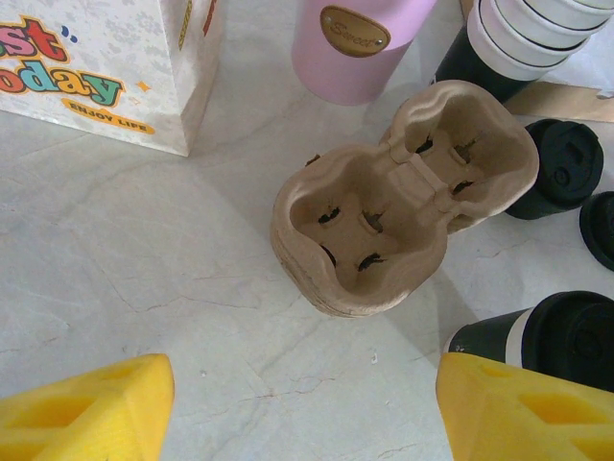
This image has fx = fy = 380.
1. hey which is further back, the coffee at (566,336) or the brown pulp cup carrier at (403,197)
The brown pulp cup carrier.
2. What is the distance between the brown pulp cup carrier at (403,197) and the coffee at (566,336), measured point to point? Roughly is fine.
13cm.
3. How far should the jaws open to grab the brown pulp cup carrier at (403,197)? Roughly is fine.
10cm.
